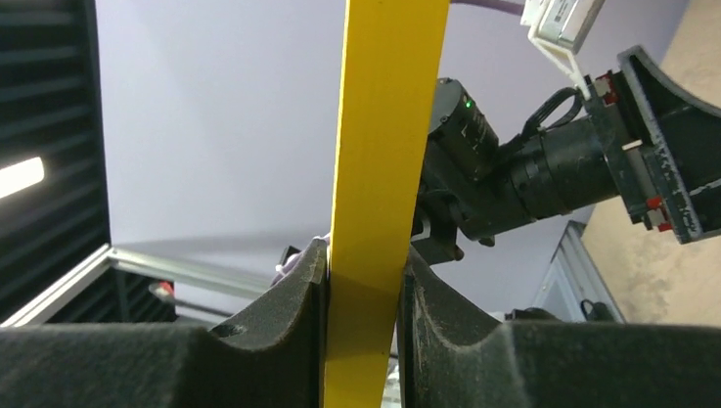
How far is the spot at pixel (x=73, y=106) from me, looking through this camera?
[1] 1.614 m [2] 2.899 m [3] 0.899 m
2
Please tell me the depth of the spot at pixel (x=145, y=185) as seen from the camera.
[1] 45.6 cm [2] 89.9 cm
2
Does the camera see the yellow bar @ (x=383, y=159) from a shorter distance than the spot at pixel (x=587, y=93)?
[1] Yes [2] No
1
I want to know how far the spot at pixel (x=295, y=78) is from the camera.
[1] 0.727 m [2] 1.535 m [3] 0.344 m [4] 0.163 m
1
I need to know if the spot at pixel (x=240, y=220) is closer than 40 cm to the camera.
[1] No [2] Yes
1
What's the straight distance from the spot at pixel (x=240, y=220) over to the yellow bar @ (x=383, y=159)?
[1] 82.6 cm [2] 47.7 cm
1
